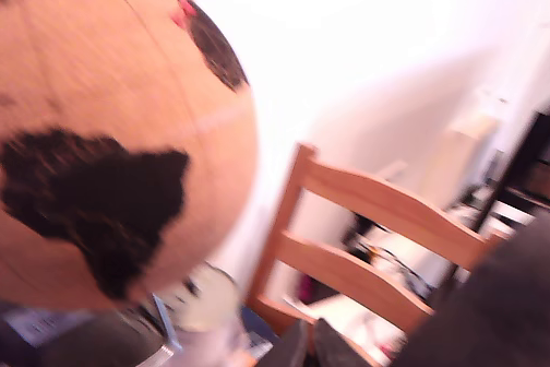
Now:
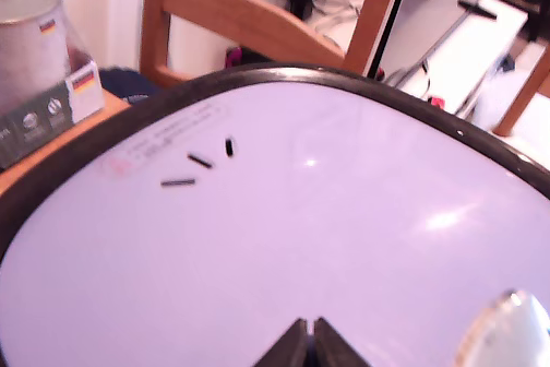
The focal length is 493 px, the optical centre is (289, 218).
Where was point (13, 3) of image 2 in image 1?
[205, 307]
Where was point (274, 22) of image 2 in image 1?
[373, 281]
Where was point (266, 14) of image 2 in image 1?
[367, 274]
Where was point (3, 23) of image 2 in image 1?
[201, 328]
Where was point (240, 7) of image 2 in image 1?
[344, 265]
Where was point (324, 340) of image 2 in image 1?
on the gripper
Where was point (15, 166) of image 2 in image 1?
out of view
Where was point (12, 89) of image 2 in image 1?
out of view
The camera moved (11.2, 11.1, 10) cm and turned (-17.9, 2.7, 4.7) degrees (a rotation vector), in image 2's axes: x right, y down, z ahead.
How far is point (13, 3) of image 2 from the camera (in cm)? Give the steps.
Same point in image 1: (205, 307)
Lens distortion: small
Corrected for the turn = (205, 307) rotated by (17.9, -2.7, -4.7) degrees = (183, 159)
Shift in x = 183 - 13 = 170 px
Pixels from centre = 183 - 289 = -106 px
Depth = (focal length * move right - pixels from centre * move ahead) / shift = (493 * 11.2 - (-106) * 10) / 170 = (5521.6 - (-1060)) / 170 = 6581.6 / 170 = 38.7 cm
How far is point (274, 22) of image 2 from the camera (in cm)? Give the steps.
Same point in image 1: (373, 281)
Lens distortion: small
Corrected for the turn = (373, 281) rotated by (17.9, -2.7, -4.7) degrees = (348, 120)
Shift in y = 120 - 22 = 98 px
Pixels from centre = 120 - 218 = -98 px
Depth = (focal length * move down - pixels from centre * move ahead) / shift = (493 * 11.1 - (-98) * 10) / 98 = (5472.3 - (-980)) / 98 = 6452.3 / 98 = 65.8 cm
